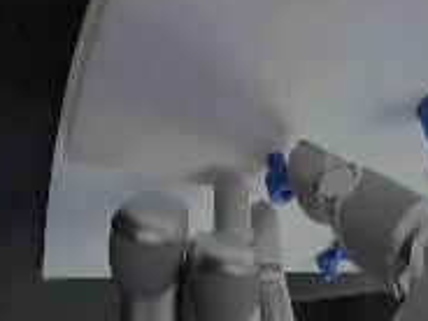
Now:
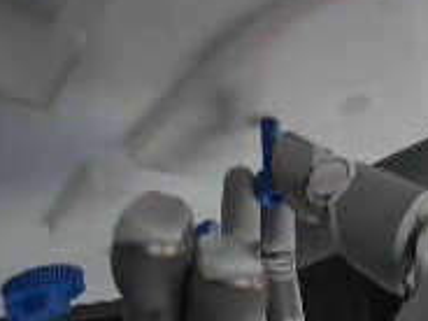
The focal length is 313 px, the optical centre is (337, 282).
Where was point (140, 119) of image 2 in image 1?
out of view
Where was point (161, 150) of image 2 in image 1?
out of view
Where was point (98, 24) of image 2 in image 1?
out of view
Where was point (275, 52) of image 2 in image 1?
out of view
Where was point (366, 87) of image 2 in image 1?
out of view
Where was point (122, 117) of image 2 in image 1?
out of view
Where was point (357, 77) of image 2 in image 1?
out of view
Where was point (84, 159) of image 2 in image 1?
out of view
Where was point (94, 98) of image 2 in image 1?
out of view
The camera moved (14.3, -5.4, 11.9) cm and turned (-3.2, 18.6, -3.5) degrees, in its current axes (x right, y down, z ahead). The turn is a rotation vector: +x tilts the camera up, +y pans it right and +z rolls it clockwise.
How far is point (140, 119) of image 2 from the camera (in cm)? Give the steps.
Same point in image 1: out of view, so can't triangulate
Depth by eye ≈ 9.3 cm
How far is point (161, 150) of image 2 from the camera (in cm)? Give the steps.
Same point in image 1: out of view, so can't triangulate
Depth by eye ≈ 11.1 cm
